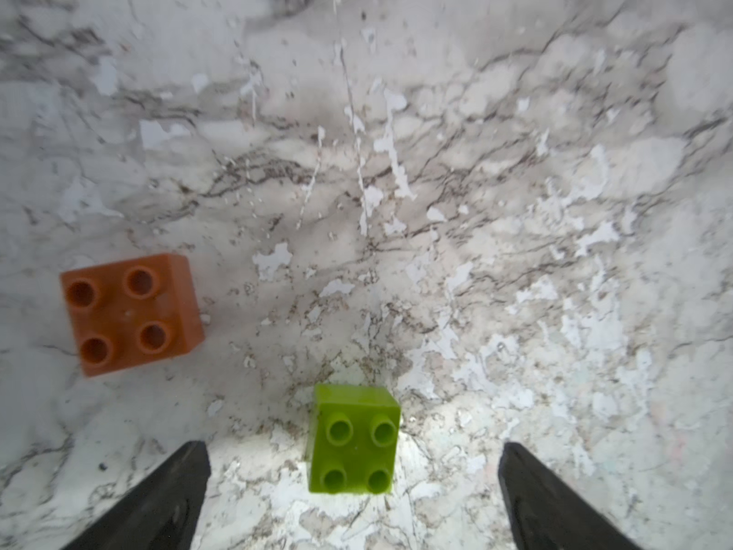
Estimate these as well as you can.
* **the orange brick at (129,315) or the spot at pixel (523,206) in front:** The orange brick at (129,315).
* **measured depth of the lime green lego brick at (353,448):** 108 mm.
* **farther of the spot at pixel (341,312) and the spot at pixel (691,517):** The spot at pixel (691,517).
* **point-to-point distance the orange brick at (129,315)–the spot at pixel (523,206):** 165 mm.
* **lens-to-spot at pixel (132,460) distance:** 111 mm.
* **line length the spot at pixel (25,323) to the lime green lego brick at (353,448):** 123 mm.
